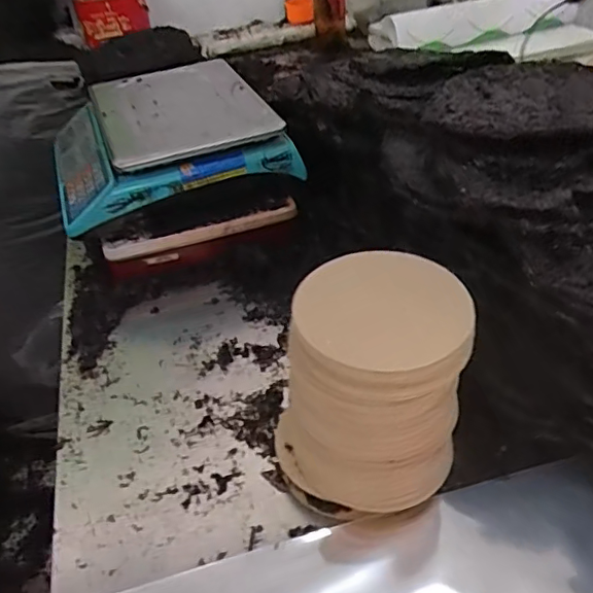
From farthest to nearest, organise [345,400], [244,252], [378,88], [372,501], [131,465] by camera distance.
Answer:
[244,252] → [378,88] → [131,465] → [372,501] → [345,400]

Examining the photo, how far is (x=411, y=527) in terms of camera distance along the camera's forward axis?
0.535 meters

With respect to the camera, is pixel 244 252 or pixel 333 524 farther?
pixel 244 252

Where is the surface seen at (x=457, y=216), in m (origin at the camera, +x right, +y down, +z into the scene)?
(0.162, -0.080, 0.582)

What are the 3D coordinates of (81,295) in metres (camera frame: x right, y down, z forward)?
(-0.286, -0.001, 0.772)

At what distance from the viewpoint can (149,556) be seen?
0.510 m

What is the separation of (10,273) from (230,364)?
853mm

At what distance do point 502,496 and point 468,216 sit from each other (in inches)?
10.79

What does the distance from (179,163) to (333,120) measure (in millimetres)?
234

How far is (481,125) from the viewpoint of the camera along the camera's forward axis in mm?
505

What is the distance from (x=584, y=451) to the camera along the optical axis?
547mm

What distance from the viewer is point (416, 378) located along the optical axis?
421 mm

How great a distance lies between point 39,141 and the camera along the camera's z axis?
108.8 centimetres

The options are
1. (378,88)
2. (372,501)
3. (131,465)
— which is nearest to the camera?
(372,501)

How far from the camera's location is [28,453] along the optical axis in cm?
143.5

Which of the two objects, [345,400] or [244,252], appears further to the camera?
[244,252]

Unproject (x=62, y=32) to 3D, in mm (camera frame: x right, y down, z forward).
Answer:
(-549, -619, 1358)

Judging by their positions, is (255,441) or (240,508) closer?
(240,508)

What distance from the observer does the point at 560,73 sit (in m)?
0.595

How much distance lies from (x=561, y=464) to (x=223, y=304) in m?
0.435

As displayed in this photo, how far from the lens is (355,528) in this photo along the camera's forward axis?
0.526m

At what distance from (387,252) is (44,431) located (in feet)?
4.103

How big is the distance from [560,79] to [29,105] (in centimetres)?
96.2
